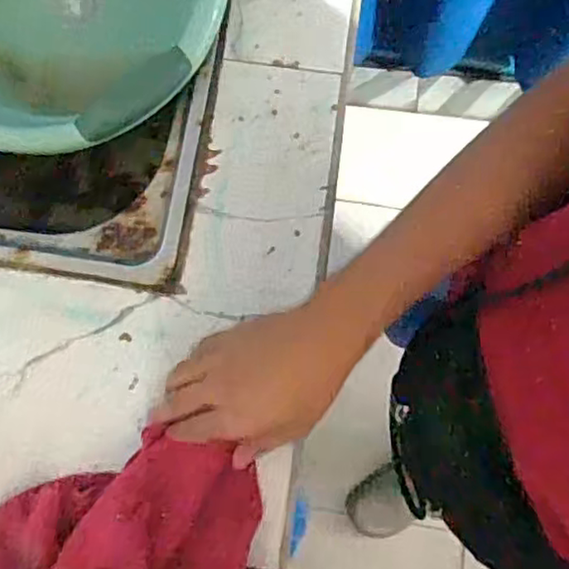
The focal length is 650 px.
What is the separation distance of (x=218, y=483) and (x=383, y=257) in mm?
217

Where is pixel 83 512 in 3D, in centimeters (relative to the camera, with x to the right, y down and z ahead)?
(-14.6, 15.8, 51.2)

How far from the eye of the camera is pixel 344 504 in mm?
1316

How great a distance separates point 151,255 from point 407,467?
10.12 inches

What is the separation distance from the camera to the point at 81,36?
2.323 ft

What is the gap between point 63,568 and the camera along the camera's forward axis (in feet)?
1.644

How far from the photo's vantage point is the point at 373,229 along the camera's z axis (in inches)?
52.76

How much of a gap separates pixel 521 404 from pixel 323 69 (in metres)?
0.322

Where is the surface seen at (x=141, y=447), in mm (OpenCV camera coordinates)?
(-108, 116, 522)

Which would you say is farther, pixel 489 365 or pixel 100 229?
pixel 100 229

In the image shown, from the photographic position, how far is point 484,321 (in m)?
0.411

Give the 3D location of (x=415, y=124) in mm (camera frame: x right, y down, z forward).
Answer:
(285, -353, 1385)

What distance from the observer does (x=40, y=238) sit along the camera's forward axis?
0.559 meters

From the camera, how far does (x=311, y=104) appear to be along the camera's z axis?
0.560 metres

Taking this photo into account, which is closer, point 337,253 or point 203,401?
point 203,401

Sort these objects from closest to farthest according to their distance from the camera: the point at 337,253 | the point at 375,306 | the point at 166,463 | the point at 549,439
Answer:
the point at 549,439
the point at 375,306
the point at 166,463
the point at 337,253

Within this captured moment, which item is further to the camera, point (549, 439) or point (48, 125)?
point (48, 125)

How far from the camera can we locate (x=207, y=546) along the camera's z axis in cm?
51.6

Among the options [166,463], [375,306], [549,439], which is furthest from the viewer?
[166,463]

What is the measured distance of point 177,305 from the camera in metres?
0.543

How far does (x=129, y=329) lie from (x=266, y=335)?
0.140 m

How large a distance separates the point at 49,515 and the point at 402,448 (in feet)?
0.849

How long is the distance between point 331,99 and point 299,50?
56mm
